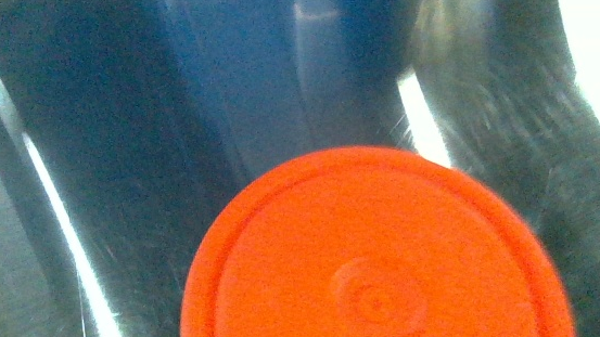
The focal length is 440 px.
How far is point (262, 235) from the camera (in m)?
0.06
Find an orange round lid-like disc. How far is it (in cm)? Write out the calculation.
Position in the image: (378, 316)
Opposite edges: (183, 305), (567, 305)
Size in the image = 567 - 183 = 384 px
Actual size: about 5.4 cm
Distance = focal length * actual size / size in the image = 440 * 5.4 / 384 = 6.2 cm
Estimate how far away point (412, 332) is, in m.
0.06
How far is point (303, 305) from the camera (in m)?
0.06
